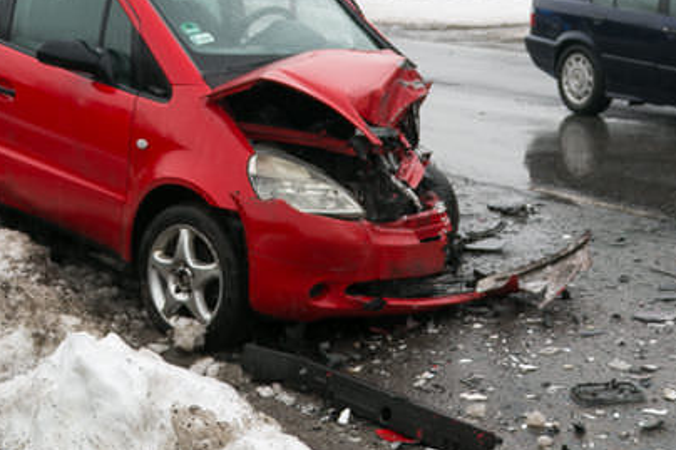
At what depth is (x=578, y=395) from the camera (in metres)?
4.86

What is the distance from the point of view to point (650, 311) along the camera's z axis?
19.2 ft

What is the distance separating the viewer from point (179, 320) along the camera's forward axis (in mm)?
5425

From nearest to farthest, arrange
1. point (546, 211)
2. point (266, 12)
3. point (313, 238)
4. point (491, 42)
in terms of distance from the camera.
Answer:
point (313, 238)
point (266, 12)
point (546, 211)
point (491, 42)

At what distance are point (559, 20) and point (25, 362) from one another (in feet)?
26.5

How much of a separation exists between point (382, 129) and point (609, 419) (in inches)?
61.5

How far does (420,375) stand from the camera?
5.13 meters

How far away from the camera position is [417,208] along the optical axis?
5.47 meters

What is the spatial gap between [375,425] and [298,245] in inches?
34.1

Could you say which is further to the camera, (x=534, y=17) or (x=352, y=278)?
(x=534, y=17)

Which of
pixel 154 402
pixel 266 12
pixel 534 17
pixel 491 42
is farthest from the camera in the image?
pixel 491 42

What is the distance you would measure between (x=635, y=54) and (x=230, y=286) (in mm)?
6927

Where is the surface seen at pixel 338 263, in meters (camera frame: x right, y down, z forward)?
(0.01, 0.16, 5.14)

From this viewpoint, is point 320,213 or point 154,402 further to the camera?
point 320,213

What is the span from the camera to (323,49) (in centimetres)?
595

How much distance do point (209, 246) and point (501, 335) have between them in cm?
139

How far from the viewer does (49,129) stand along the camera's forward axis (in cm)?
598

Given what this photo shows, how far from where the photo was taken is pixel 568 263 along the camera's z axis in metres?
5.82

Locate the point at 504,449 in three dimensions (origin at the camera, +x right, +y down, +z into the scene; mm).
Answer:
(605, 809, 4432)

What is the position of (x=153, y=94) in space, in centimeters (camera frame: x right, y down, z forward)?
(-83, -59, 549)

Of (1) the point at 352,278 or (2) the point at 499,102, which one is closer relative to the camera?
(1) the point at 352,278

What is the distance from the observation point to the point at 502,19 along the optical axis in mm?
23867

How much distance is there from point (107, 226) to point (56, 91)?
28.8 inches
